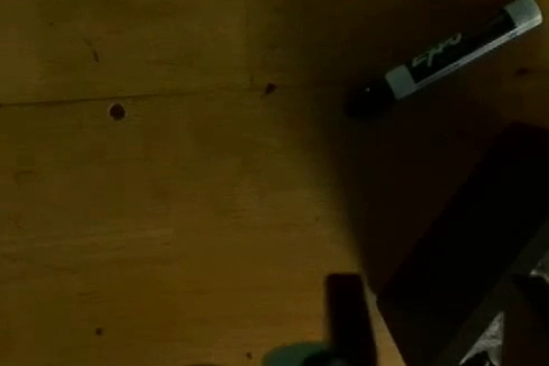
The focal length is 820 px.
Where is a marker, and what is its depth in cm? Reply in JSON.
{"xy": [458, 49], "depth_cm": 46.1}
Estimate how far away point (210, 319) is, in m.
0.503
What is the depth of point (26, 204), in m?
0.486
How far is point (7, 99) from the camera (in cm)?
47.4
